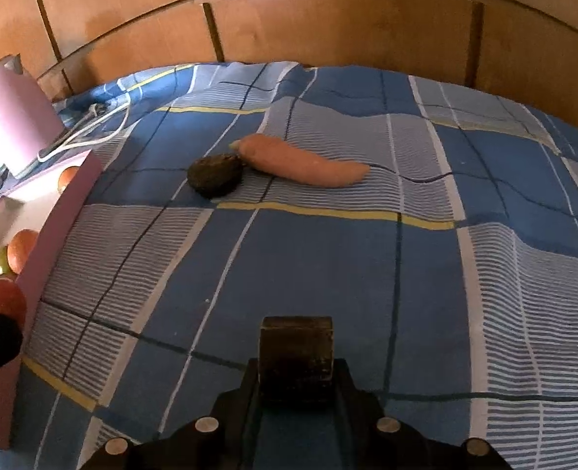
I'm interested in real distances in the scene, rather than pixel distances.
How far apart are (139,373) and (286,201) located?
141 mm

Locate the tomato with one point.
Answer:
[2,301]

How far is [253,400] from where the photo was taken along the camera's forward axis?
0.08 metres

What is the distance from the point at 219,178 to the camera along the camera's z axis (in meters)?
0.21

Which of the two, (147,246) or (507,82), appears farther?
(507,82)

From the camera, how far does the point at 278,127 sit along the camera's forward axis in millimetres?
268

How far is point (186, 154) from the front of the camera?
0.908ft

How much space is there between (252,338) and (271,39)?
439 millimetres

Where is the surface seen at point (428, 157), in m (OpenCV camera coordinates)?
(0.109, -0.065, 0.216)

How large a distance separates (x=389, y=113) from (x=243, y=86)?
175mm

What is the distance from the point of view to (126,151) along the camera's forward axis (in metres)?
0.31

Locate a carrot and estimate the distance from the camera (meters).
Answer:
(303, 168), 0.205 meters

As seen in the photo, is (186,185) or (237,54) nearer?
(186,185)

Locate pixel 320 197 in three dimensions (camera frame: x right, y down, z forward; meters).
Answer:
(0.021, -0.026, 0.204)

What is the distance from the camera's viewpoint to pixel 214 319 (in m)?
0.14

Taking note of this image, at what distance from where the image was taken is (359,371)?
0.12 m

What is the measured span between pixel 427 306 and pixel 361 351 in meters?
0.04

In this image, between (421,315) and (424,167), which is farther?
(424,167)

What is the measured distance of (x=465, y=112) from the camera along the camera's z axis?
0.28 m
